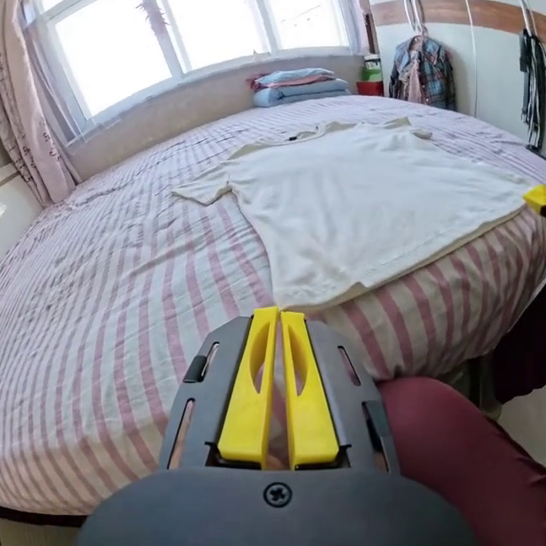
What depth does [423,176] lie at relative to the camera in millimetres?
353

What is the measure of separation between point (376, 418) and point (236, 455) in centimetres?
4.6

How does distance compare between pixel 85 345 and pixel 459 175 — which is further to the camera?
pixel 459 175

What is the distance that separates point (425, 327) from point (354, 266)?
97 mm

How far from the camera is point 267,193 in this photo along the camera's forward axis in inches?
16.17

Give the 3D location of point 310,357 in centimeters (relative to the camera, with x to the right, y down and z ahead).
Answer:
(1.5, 3.3, 8.9)

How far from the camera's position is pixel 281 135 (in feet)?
2.38

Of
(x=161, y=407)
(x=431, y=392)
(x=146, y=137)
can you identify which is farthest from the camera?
(x=146, y=137)

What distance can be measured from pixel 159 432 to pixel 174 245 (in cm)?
28.9

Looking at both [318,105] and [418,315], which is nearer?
[418,315]

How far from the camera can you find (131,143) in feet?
4.91

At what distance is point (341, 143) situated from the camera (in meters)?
0.55

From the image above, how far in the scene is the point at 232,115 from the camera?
155.9cm

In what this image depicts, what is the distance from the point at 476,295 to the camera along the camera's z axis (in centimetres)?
21.6

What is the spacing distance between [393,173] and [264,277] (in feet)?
1.01

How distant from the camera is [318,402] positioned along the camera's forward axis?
0.07 metres

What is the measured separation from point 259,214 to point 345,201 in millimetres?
129

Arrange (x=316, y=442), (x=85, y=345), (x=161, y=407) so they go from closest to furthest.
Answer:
(x=316, y=442)
(x=161, y=407)
(x=85, y=345)

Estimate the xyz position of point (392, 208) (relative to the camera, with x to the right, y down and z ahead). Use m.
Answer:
(0.160, -0.092, 0.296)

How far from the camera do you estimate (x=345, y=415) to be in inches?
2.52

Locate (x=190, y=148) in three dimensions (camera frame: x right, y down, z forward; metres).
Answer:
(-0.354, -0.551, 0.946)

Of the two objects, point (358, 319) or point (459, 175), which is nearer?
point (358, 319)

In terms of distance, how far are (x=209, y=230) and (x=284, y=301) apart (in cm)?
21.3
